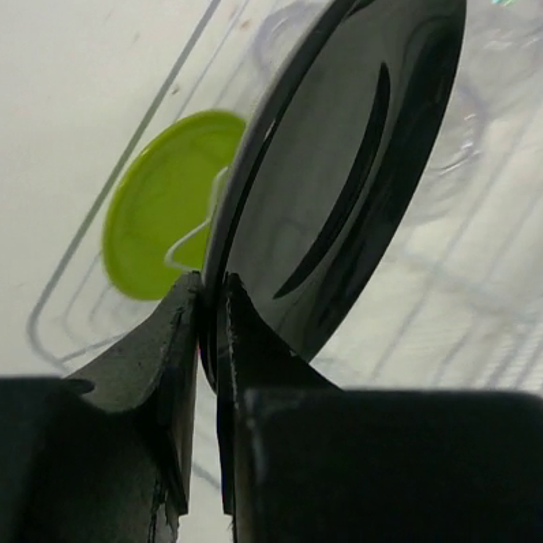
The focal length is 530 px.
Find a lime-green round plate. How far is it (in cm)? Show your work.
Location: (160, 210)
Edges: (136, 299), (192, 114)
Size in pixels = √((192 − 136)² + (299 − 114)²) = 193 px
Physical size ≈ 12.9 cm
Depth = focal length × physical size / size in pixels = 530 × 12.9 / 193 = 35.4 cm
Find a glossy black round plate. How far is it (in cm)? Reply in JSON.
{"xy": [344, 148], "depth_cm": 17.6}
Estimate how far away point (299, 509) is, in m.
0.029
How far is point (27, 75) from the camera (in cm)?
51.5
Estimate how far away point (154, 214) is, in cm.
35.9
